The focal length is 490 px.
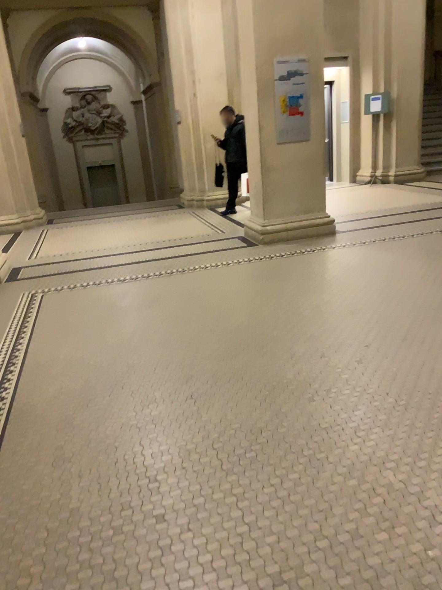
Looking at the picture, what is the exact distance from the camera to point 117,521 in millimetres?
1840

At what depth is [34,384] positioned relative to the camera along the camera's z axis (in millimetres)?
2971

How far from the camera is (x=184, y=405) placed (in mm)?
2594

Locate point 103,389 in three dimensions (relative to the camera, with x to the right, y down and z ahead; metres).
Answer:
(-0.68, 0.59, 2.84)

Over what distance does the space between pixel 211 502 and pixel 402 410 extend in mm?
1074

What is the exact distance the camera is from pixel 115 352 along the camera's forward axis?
3.32 m

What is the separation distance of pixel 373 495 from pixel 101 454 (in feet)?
3.92

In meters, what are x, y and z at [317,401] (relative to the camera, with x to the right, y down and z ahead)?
(0.50, 0.58, 2.52)

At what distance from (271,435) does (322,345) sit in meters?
1.02

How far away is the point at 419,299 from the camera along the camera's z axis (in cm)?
368

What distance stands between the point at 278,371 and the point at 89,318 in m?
1.82

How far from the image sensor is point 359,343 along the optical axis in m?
3.12

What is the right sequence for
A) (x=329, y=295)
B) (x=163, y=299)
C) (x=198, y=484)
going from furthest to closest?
1. (x=163, y=299)
2. (x=329, y=295)
3. (x=198, y=484)

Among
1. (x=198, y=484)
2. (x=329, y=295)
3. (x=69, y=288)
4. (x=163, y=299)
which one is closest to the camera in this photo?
(x=198, y=484)

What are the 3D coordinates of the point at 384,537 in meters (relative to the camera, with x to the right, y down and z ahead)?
(0.56, 0.85, 1.67)

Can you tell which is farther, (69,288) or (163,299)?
(69,288)

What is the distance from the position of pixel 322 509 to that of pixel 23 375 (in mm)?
2100

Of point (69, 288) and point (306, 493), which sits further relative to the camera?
point (69, 288)

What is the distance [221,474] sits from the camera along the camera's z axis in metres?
2.04

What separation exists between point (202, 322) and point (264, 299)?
2.10 feet

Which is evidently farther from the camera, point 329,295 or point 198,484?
point 329,295

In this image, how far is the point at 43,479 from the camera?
6.93 ft

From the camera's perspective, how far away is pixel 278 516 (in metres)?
1.79
